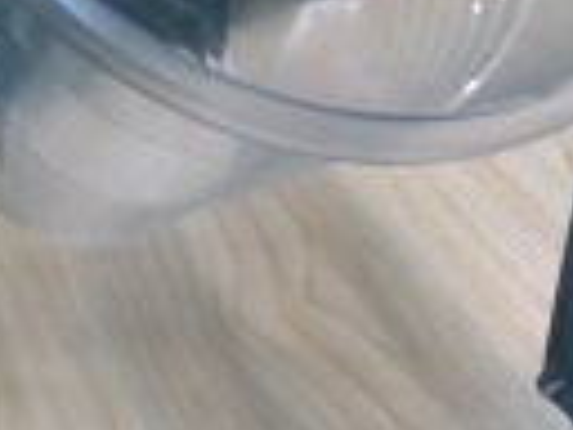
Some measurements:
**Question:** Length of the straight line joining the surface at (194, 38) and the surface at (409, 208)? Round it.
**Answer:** 20 centimetres

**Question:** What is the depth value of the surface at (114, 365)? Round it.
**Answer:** 31 centimetres

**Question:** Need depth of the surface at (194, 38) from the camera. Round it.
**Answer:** 17 centimetres

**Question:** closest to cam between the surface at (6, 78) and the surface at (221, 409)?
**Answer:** The surface at (6, 78)

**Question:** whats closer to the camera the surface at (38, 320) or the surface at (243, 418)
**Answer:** The surface at (243, 418)

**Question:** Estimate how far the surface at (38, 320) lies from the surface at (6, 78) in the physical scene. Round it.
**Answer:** 24 centimetres

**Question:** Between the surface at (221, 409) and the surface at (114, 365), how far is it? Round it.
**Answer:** 4 centimetres

